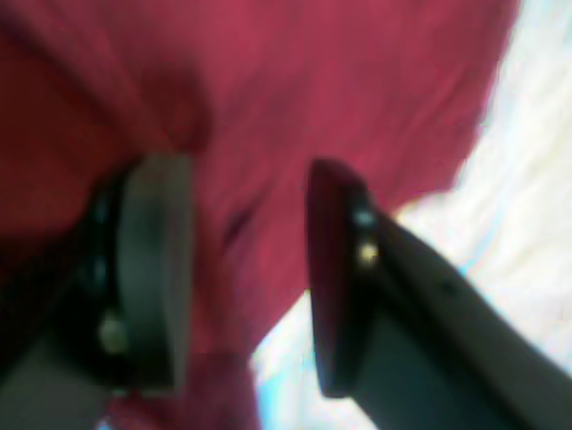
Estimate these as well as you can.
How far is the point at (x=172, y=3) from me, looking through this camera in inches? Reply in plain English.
From the lens, the point at (x=172, y=3) is about 5.9 in away.
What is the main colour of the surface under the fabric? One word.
White
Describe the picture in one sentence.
A blurry close-up shows two dark gripper fingers over a rumpled dark red cloth on a white surface with faint coloured streaks.
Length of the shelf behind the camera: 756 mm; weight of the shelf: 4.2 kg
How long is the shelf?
The shelf is 756 mm long.
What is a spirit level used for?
A spirit level is used to check whether a surface is perfectly horizontal or vertical.
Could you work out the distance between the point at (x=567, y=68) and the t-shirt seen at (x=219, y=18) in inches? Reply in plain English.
The point at (x=567, y=68) and the t-shirt seen at (x=219, y=18) are 5.5 in apart.
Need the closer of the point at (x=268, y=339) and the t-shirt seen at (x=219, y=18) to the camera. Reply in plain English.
Between the t-shirt seen at (x=219, y=18) and the point at (x=268, y=339), the nearer to the camera turns out to be the t-shirt seen at (x=219, y=18).
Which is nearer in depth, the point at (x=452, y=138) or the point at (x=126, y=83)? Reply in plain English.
Between the point at (x=452, y=138) and the point at (x=126, y=83), the lens is nearest to the point at (x=126, y=83).
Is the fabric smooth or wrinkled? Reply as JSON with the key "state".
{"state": "wrinkled"}
